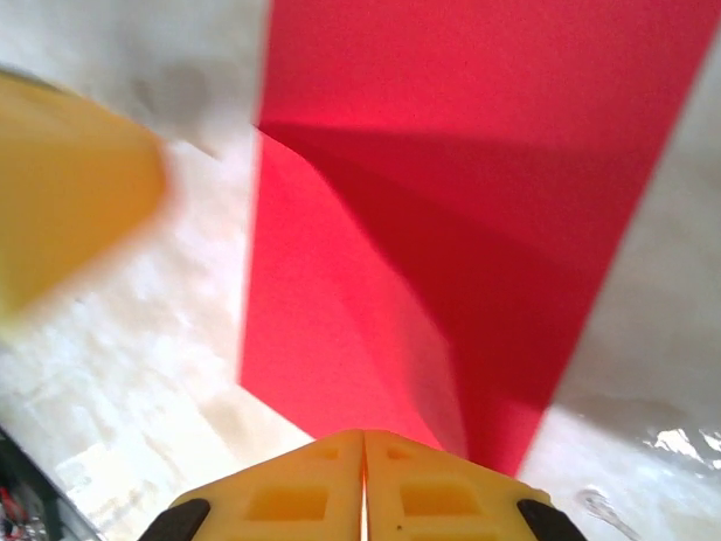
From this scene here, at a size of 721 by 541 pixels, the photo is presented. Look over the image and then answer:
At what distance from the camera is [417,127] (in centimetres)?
10.2

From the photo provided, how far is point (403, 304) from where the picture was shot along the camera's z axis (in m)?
0.12

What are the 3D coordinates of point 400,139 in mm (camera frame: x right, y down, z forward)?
(9, -30, 105)

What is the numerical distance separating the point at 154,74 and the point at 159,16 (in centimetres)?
1.7

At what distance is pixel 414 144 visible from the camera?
10.3 cm

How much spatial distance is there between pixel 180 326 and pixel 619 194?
0.499ft

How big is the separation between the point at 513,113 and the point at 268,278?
0.275ft

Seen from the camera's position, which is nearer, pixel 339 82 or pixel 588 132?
pixel 588 132

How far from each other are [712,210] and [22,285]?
4.31 inches

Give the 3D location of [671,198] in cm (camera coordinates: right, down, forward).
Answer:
(5.4, -1.3, 7.9)

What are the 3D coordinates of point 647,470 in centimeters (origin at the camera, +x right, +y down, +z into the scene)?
(5.9, 4.1, 9.1)

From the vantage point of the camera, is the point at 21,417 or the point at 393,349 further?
the point at 21,417

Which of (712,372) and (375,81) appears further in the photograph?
(375,81)

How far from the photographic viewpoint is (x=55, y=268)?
0.07m

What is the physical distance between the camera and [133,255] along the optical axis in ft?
0.59

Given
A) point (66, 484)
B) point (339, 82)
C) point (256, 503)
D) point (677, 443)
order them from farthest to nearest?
point (66, 484) → point (339, 82) → point (677, 443) → point (256, 503)

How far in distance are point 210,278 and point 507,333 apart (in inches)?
3.97

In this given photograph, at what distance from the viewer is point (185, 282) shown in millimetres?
165

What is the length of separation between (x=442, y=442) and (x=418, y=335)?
2.9cm

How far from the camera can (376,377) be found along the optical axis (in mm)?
126

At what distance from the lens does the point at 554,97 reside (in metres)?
0.09

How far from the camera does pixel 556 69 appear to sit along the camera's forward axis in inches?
3.30

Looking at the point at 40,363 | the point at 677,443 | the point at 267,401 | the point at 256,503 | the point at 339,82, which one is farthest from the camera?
the point at 40,363
